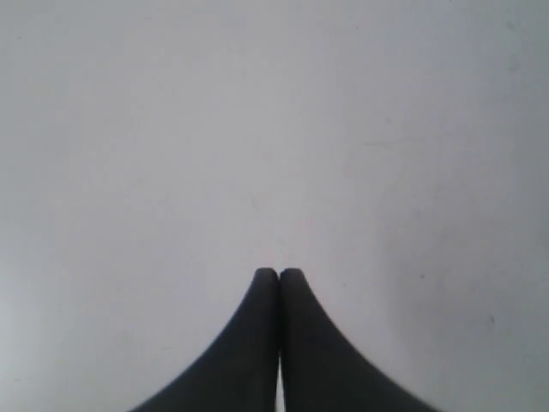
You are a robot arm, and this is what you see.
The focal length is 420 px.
Query: Is distance camera to the surface at x=402, y=115 smaller than 4 inches?
1) No
2) Yes
Result: 1) No
Query: How far is the surface at x=17, y=164 beyond the surface at x=364, y=202 as seen from the camera?
1) 1.7 inches
2) 3.3 inches
3) 0.5 inches
4) 0.9 inches
Result: 2) 3.3 inches
Query: Straight-line distance, the surface at x=132, y=248 to the surface at x=364, y=202?
1) 15.5 inches
2) 2.9 inches
3) 8.8 inches
4) 5.0 inches
Result: 4) 5.0 inches
Query: Estimate depth: the surface at x=147, y=51.
1) 4.8 inches
2) 2.2 inches
3) 10.3 inches
Result: 3) 10.3 inches
Query: Give the depth of the surface at x=271, y=222 relative to the camera.
1) 8.2 inches
2) 14.8 inches
Result: 1) 8.2 inches
Query: How far does the camera sit from the surface at x=438, y=179?
1) 7.3 inches
2) 4.2 inches
Result: 1) 7.3 inches
Query: Does the surface at x=132, y=248 fall at a range of less than 5.7 inches from the camera?
1) Yes
2) No
Result: 2) No
